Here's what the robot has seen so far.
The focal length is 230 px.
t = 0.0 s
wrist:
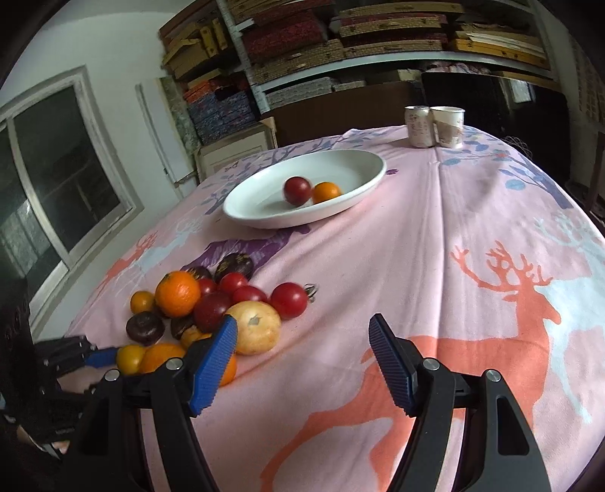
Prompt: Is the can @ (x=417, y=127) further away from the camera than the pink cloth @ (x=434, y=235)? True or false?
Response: true

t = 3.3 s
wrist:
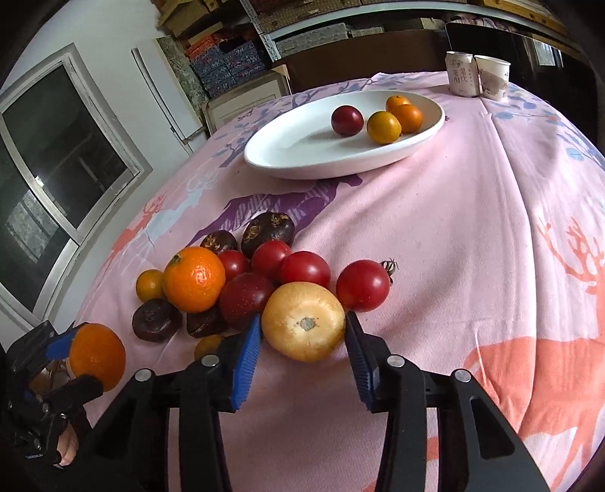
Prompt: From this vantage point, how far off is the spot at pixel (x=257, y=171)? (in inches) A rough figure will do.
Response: Its depth is about 12 inches.

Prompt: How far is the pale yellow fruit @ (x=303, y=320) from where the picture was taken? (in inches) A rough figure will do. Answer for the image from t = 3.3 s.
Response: Around 4 inches.

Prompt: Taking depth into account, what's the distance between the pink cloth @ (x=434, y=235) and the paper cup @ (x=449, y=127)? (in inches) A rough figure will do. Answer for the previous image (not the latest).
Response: Around 13 inches, point to point.

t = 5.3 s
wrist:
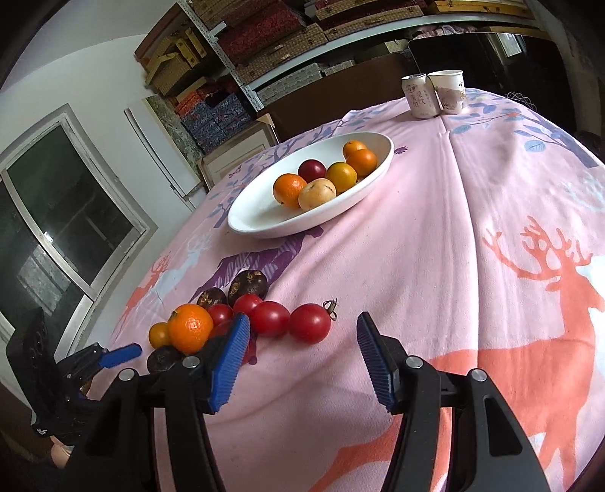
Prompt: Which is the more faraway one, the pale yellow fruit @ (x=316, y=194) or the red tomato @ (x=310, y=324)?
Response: The pale yellow fruit is further.

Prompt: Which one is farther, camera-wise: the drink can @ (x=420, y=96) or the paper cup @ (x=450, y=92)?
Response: The drink can is more distant.

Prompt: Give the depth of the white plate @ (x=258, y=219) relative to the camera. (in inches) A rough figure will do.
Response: About 13 inches.

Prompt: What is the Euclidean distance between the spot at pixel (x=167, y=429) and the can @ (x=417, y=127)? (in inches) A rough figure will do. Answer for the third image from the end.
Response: Approximately 22 inches.

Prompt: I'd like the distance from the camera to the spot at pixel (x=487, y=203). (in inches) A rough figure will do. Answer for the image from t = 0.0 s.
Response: Close to 8 inches.

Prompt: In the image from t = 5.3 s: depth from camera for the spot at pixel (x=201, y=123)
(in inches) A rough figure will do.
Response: Roughly 54 inches from the viewpoint.

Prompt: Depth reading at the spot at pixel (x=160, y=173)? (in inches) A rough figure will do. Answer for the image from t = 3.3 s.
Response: 46 inches, roughly.

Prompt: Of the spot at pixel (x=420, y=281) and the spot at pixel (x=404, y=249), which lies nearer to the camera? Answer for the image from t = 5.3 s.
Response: Pretty sure it's the spot at pixel (x=420, y=281).

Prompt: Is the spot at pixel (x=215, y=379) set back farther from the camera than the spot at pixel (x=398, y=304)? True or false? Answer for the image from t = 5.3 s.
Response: false

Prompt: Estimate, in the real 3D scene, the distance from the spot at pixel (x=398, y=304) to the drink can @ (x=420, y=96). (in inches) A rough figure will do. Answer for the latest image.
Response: approx 16 inches

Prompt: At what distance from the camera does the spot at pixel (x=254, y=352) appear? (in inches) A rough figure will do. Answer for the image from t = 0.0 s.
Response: 6 inches, roughly.

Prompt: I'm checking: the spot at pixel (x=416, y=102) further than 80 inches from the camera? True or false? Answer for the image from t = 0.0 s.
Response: false

